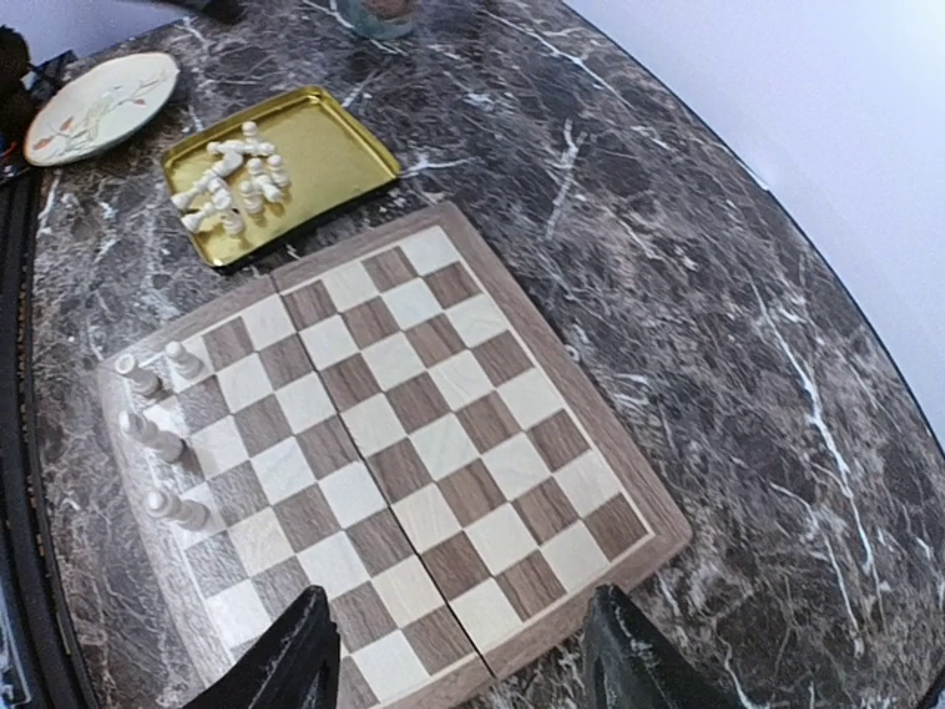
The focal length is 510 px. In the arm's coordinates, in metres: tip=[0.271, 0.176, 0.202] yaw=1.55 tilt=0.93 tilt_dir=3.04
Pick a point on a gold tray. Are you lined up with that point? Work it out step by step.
Gold tray: pixel (335, 163)
Spot straight below the gripper: (428, 603)
Error right in the picture: about -0.088 m
Error up in the picture: about 0.338 m
Picture right, in the arm's axes = (cos(yaw), sin(yaw)) = (cos(1.55), sin(1.55)) = (0.021, 1.000)
Picture up, in the arm's axes = (-sin(yaw), cos(yaw)) = (-1.000, 0.021)
Move = error right * picture right + error up * picture up = -0.088 * (0.021, 1.000) + 0.338 * (-1.000, 0.021) = (-0.340, -0.081) m
Goal = tip + move = (0.271, 0.176) + (-0.340, -0.081) = (-0.069, 0.095) m
Distance to move = sqrt((-0.340)^2 + (-0.081)^2) = 0.350 m
Lined up (within 0.02 m)? 0.350 >= 0.02, so no
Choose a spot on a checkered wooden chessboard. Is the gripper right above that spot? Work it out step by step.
Checkered wooden chessboard: pixel (405, 451)
Spot straight below the gripper: (428, 603)
Error right in the picture: about -0.014 m
Error up in the picture: about 0.085 m
Picture right, in the arm's axes = (cos(yaw), sin(yaw)) = (cos(1.55), sin(1.55)) = (0.021, 1.000)
Picture up, in the arm's axes = (-sin(yaw), cos(yaw)) = (-1.000, 0.021)
Move = error right * picture right + error up * picture up = -0.014 * (0.021, 1.000) + 0.085 * (-1.000, 0.021) = (-0.085, -0.012) m
Goal = tip + move = (0.271, 0.176) + (-0.085, -0.012) = (0.186, 0.164) m
Distance to move = sqrt((-0.085)^2 + (-0.012)^2) = 0.086 m
Lined up (within 0.02 m)? 0.086 >= 0.02, so no
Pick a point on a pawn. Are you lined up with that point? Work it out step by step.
Pawn: pixel (185, 362)
Spot straight below the gripper: (428, 603)
Error right in the picture: about -0.152 m
Error up in the picture: about 0.128 m
Picture right, in the arm's axes = (cos(yaw), sin(yaw)) = (cos(1.55), sin(1.55)) = (0.021, 1.000)
Picture up, in the arm's axes = (-sin(yaw), cos(yaw)) = (-1.000, 0.021)
Move = error right * picture right + error up * picture up = -0.152 * (0.021, 1.000) + 0.128 * (-1.000, 0.021) = (-0.131, -0.149) m
Goal = tip + move = (0.271, 0.176) + (-0.131, -0.149) = (0.140, 0.027) m
Distance to move = sqrt((-0.131)^2 + (-0.149)^2) = 0.198 m
Lined up (within 0.02 m)? 0.198 >= 0.02, so no
